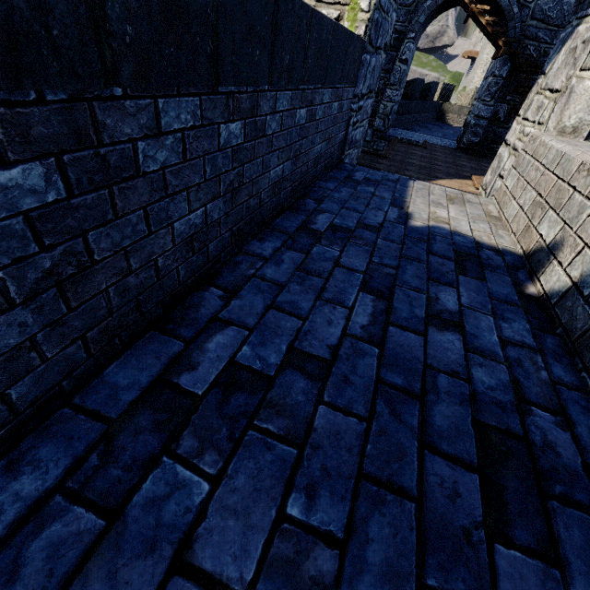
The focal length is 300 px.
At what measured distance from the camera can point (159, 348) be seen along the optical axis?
163 cm

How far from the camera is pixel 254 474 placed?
1223mm

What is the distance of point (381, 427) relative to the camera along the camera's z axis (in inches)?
57.3

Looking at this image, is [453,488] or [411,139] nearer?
[453,488]

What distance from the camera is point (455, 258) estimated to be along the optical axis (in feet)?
10.1

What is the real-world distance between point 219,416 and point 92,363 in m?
0.69

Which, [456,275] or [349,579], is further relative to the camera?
[456,275]

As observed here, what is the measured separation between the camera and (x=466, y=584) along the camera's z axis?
1043 mm

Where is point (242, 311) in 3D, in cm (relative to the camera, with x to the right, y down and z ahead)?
(-35, 11, 195)

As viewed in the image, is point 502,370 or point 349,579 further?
point 502,370

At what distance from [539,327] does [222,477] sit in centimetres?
254

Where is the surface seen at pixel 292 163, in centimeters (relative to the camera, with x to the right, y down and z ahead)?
(-2, -140, 315)

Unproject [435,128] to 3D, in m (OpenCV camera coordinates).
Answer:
(7.57, -8.96, 15.88)

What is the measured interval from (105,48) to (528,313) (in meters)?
3.15

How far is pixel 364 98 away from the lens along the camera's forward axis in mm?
5367

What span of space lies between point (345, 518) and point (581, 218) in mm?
3013

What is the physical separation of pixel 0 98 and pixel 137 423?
4.07ft

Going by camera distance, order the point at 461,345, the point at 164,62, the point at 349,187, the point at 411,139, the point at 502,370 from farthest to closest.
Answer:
the point at 411,139
the point at 349,187
the point at 461,345
the point at 502,370
the point at 164,62

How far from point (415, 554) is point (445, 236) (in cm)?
312

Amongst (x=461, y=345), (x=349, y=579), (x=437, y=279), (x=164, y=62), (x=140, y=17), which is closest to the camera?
(x=349, y=579)

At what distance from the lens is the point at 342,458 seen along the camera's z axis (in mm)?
1322

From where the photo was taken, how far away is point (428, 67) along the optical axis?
65000mm

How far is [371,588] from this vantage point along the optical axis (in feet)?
3.28
